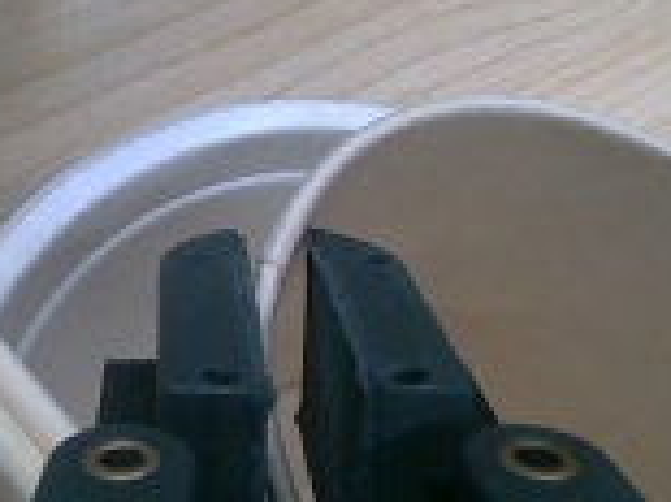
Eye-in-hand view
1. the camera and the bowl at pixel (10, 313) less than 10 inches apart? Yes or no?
Yes
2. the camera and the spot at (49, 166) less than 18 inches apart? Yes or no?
Yes
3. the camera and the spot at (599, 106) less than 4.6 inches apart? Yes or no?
No
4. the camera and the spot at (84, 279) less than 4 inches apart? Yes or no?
No
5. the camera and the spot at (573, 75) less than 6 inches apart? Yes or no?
No
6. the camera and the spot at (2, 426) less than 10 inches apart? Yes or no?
Yes
